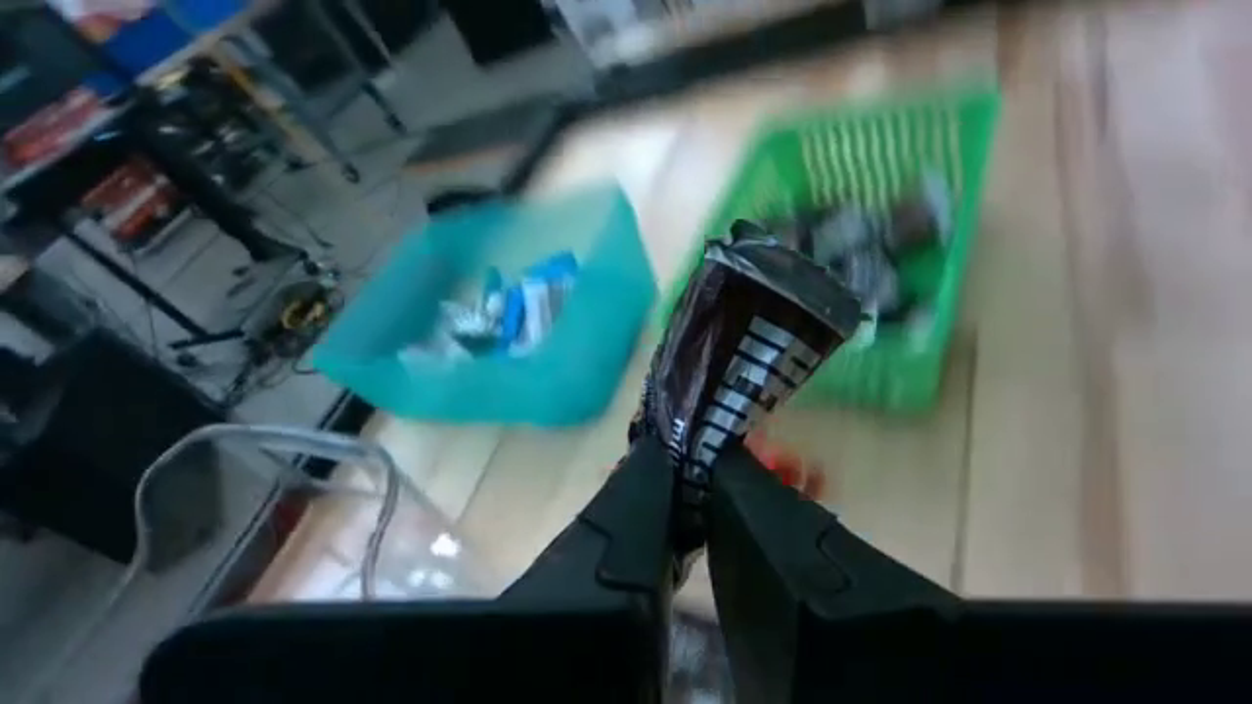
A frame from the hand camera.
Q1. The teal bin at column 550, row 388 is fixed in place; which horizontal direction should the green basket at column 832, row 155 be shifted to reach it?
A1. left

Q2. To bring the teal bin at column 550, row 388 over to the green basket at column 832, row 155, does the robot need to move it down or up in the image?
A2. up

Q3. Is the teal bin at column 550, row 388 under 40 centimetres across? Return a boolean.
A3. True

